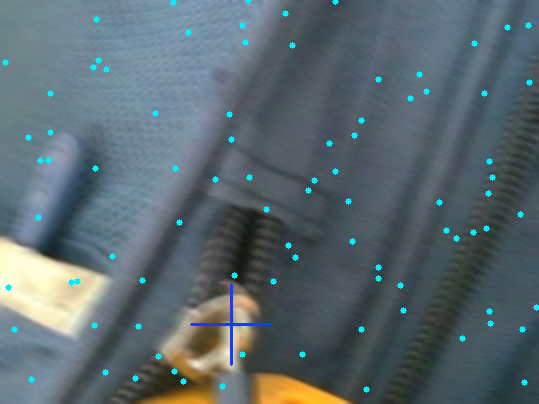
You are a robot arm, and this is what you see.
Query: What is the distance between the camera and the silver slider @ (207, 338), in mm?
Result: 81mm
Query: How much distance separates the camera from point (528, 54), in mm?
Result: 103mm
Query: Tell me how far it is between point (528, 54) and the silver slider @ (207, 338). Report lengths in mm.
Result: 70mm
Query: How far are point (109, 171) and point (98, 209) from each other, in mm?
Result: 6mm
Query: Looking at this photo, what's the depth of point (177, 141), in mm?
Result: 89mm
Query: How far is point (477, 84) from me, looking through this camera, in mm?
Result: 98mm
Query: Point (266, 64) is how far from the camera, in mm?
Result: 83mm
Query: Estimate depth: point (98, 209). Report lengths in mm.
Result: 96mm
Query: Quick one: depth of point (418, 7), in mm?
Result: 100mm
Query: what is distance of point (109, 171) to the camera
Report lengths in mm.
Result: 96mm
